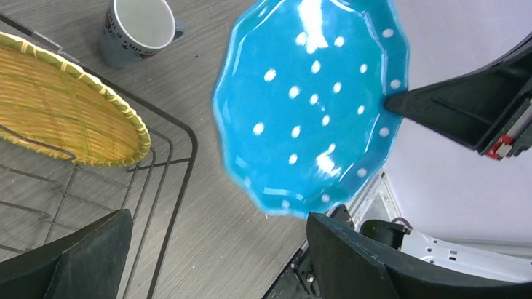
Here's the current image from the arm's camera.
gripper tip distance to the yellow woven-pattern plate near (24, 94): 19.8 cm
